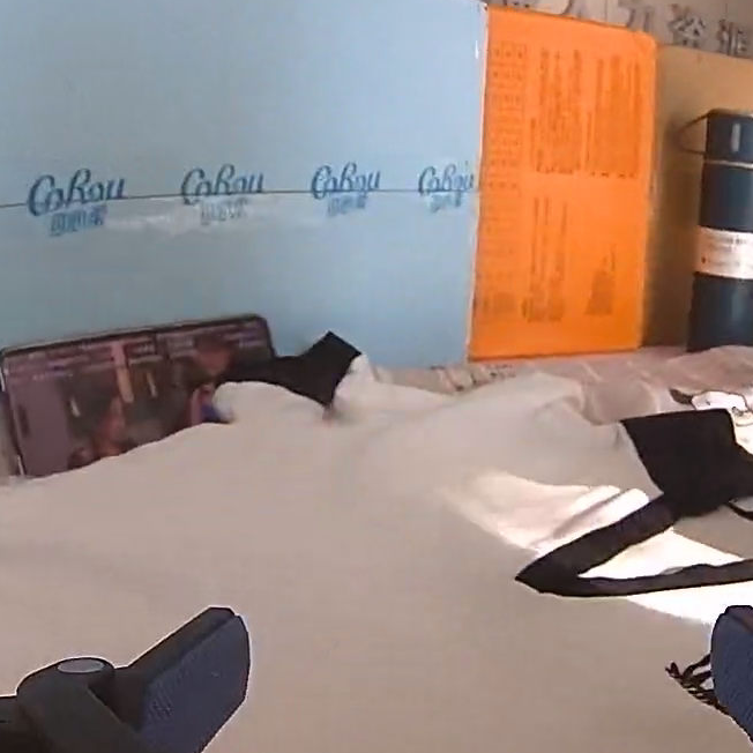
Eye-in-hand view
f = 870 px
How long is the orange box @ 566,155, measured along its longest visible side in cm? -> 22cm
Checking: how far is the phone @ 84,400 from my camera right now in cm? -> 36cm
At what distance from the camera does the white garment @ 431,707 appear in cm? -> 25cm
